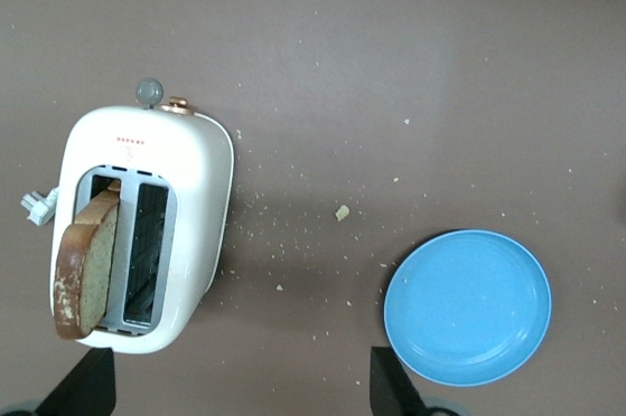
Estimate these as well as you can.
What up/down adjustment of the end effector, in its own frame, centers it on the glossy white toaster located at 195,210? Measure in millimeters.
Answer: up 28 mm
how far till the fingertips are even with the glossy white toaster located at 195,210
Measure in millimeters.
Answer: roughly 211 mm
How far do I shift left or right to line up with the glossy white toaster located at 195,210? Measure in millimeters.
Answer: left 55 mm
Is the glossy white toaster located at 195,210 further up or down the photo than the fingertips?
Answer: up
